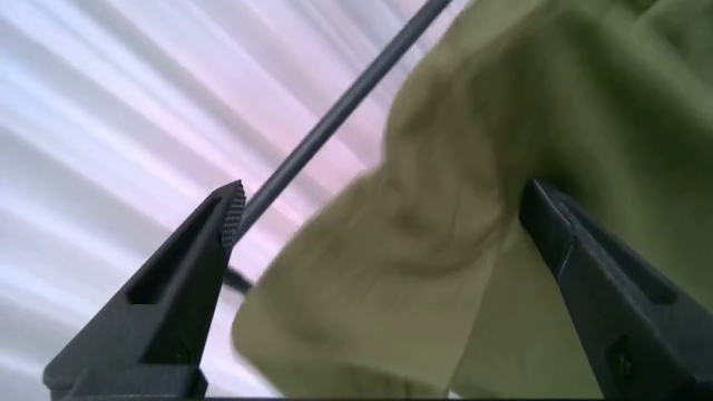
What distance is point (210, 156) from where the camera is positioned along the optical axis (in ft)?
3.33

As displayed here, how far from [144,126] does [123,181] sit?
15.8 centimetres

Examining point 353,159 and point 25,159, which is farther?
point 353,159

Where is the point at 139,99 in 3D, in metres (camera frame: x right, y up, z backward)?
(-0.538, 0.263, -0.905)

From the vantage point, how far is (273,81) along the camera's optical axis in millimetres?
1008

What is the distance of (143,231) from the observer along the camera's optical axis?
1.01 metres

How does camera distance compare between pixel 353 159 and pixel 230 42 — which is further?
pixel 353 159

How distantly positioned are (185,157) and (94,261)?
37.7cm

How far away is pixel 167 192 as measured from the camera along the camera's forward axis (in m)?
1.00

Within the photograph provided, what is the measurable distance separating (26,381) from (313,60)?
3.955 ft

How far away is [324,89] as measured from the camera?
1070 mm

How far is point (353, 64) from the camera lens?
1076mm

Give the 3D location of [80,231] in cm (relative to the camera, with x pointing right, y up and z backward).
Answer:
(-71.9, -7.1, -94.6)

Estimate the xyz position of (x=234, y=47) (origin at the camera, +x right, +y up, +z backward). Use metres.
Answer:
(-0.313, 0.413, -0.947)

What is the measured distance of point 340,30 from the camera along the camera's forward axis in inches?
40.58

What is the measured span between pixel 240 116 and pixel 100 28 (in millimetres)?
363

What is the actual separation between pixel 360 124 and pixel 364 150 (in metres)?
0.09

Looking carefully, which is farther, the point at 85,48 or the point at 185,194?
the point at 185,194

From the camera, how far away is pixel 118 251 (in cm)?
99.7

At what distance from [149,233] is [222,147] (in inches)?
12.60

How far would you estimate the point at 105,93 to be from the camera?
874mm
